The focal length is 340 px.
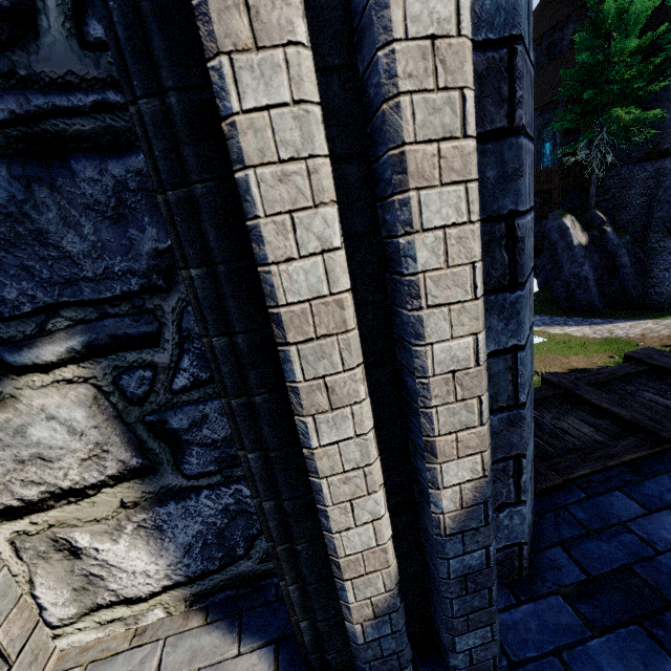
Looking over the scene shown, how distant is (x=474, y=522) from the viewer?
109 cm

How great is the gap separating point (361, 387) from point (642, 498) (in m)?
2.11

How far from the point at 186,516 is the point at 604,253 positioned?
88.4ft

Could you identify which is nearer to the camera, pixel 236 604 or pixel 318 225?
pixel 318 225

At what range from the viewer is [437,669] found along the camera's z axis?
137 centimetres

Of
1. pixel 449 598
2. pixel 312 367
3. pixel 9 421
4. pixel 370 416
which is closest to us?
pixel 312 367

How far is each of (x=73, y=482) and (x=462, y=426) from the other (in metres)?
1.65

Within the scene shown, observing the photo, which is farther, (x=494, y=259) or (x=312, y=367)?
(x=494, y=259)

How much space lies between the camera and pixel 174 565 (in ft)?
5.53

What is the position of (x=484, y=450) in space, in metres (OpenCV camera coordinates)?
(0.45, 0.35, 1.02)

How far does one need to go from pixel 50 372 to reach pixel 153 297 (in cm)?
51

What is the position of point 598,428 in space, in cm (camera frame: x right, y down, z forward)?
(197, 70, 252)

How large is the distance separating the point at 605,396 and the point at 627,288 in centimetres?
2415

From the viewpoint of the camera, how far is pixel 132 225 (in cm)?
126

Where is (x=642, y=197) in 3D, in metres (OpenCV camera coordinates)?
(18.78, -8.44, 20.55)

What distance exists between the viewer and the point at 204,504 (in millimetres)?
1626

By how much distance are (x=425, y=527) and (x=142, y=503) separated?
1.28 metres

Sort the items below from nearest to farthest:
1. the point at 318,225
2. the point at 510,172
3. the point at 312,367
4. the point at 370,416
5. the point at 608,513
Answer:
the point at 318,225 < the point at 312,367 < the point at 370,416 < the point at 510,172 < the point at 608,513

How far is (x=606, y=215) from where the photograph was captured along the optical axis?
22812mm

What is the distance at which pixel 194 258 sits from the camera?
35.4 inches

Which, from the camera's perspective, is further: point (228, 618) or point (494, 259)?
point (228, 618)

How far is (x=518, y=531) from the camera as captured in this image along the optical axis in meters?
1.54

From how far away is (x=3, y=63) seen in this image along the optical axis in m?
1.07
